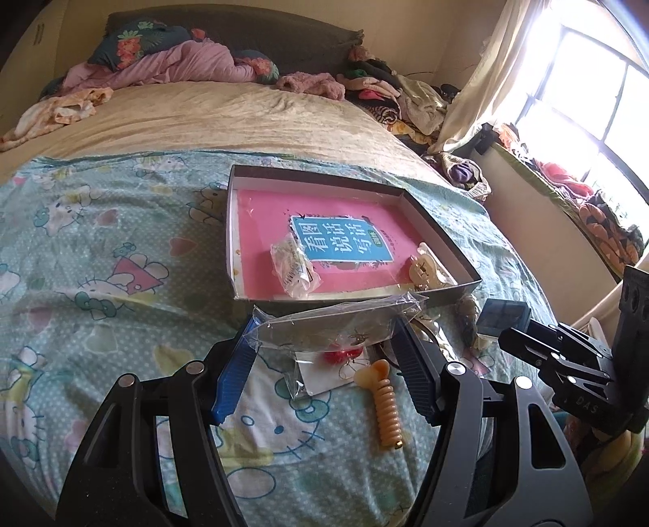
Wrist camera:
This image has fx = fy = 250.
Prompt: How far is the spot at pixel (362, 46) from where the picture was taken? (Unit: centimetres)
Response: Approx. 148.3 centimetres.

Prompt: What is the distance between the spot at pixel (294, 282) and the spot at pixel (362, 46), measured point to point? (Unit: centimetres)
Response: Approx. 220.8 centimetres.

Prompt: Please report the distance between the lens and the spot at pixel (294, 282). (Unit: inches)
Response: Approx. 8.5 inches.

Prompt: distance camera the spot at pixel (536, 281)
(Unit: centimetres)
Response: Approx. 45.3 centimetres.

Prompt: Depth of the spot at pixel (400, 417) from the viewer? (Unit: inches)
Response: Approx. 7.0 inches.

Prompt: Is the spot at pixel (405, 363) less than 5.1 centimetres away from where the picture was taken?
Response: No.

